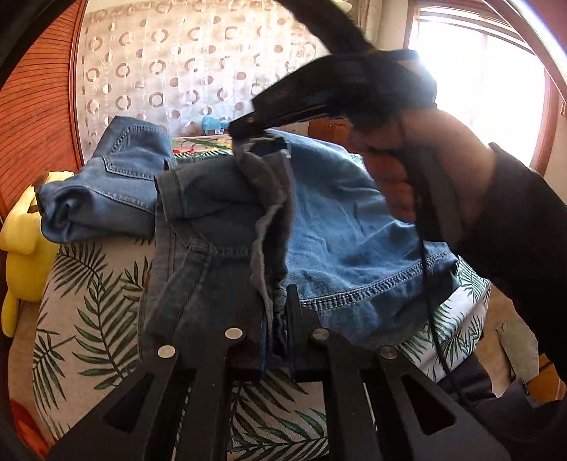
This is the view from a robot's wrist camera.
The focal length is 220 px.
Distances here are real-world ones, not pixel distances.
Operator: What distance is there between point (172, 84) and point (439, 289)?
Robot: Best guess: 2093 millimeters.
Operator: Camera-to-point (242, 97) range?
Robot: Close to 1706 millimeters.
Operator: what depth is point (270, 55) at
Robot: 1483 millimeters.
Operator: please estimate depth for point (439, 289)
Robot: I'd estimate 161 millimeters.
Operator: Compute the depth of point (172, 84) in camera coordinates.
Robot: Around 1359 millimeters.
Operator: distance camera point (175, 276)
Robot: Close to 142 millimeters.
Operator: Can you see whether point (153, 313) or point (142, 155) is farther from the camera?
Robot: Point (142, 155) is farther.
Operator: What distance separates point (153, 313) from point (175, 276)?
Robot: Roughly 34 millimeters.
